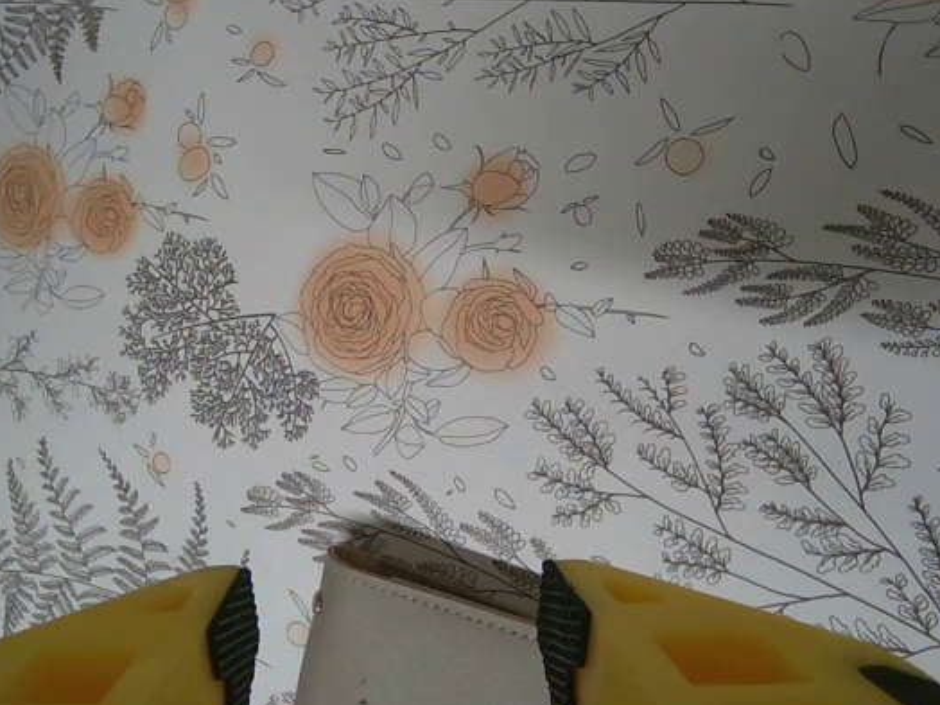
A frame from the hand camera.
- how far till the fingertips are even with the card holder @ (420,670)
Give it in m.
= 0.062
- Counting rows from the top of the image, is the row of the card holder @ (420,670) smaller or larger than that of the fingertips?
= larger
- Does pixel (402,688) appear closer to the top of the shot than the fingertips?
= no
